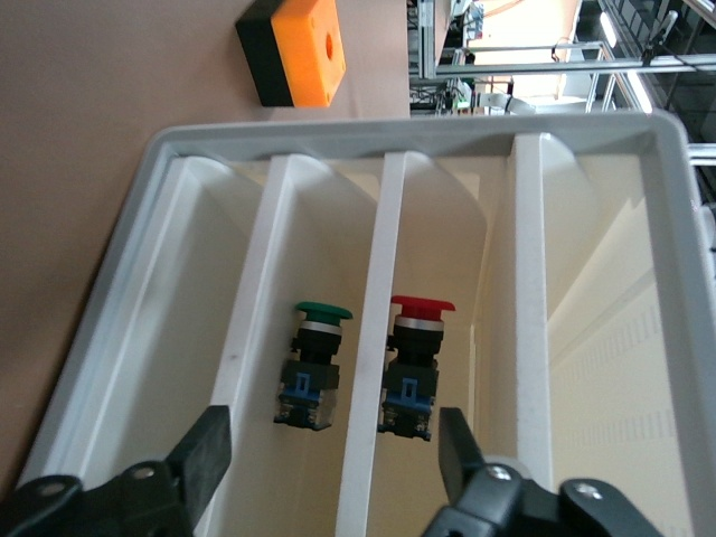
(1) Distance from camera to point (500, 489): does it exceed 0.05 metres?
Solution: yes
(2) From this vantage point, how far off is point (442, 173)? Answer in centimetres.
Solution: Roughly 24.8 centimetres from the viewpoint.
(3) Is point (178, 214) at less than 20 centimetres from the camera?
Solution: no
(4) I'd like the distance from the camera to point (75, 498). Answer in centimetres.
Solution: It's roughly 10.0 centimetres from the lens.
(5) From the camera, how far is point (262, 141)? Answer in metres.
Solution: The depth is 0.251 metres.
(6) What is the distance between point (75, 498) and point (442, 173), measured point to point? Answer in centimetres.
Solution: Roughly 21.6 centimetres.
